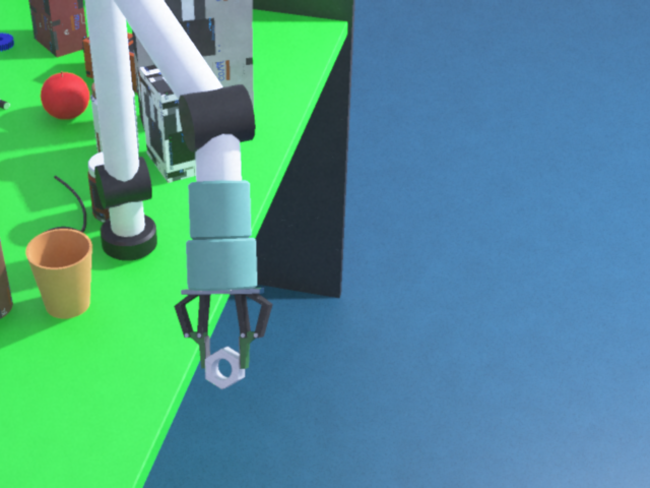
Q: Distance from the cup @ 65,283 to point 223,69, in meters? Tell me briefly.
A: Measured point to point, point 223,69 and the cup @ 65,283 are 0.56 m apart.
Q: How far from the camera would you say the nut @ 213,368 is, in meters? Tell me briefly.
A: Looking through the camera, the nut @ 213,368 is about 1.22 m away.
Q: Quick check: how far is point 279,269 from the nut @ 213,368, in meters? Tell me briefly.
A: The nut @ 213,368 lies at a distance from point 279,269 of about 1.49 m.
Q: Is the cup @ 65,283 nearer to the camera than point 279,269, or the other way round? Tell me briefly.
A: Of point 279,269 and the cup @ 65,283, the lower depth value goes to the cup @ 65,283.
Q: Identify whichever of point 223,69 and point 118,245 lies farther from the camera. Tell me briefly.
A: Of point 223,69 and point 118,245, the one with the larger depth is point 223,69.
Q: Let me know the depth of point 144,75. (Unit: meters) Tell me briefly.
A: Measured from the camera, point 144,75 is 1.75 m away.
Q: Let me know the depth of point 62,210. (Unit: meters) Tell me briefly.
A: Point 62,210 is at a depth of 1.73 m.
